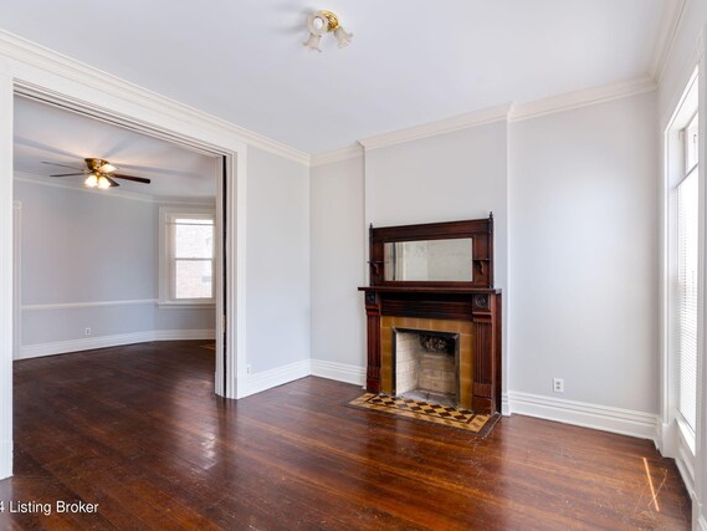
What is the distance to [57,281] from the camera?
580cm

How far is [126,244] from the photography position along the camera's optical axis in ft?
21.4

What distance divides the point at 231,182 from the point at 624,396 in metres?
3.89

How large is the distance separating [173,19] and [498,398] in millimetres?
3631

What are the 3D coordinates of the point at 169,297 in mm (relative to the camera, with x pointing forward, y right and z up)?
(6914, -3363, -594)

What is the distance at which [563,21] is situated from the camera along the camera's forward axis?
85.1 inches

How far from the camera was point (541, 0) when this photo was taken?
1.99m

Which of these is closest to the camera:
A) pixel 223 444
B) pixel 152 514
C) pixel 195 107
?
pixel 152 514

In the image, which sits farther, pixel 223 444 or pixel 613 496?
pixel 223 444

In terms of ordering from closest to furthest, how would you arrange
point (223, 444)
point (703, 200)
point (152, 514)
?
point (703, 200)
point (152, 514)
point (223, 444)

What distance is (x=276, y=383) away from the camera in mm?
4144

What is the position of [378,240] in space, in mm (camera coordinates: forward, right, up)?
(3978, 267, 262)

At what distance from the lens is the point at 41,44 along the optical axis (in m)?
2.38

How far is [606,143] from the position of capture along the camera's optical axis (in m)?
2.91

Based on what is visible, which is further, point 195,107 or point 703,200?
point 195,107

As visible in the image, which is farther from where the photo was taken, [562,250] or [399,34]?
[562,250]

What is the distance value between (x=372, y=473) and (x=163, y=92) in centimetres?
320

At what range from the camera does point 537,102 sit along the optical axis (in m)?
3.16

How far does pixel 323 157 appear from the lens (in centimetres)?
453

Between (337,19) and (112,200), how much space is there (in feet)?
18.9

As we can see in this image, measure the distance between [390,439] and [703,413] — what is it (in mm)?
1848

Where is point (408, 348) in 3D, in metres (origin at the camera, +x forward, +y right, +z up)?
(3.93, 0.58, -0.87)

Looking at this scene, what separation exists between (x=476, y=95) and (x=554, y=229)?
1281 mm
